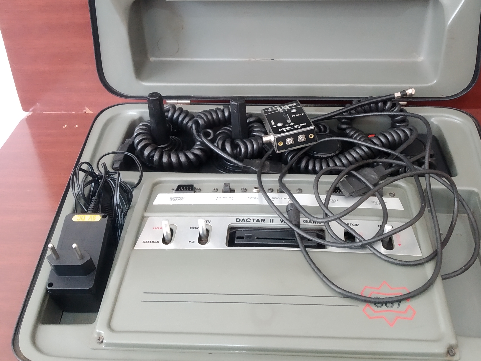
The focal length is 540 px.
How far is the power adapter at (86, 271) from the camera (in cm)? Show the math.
Edges: (80, 213), (80, 312)
True size ≈ 8.5 cm
Size in pixels = 312 − 213 = 99 px
Depth = focal length × true size / size in pixels = 540 × 8.5 / 99 = 46.4 cm
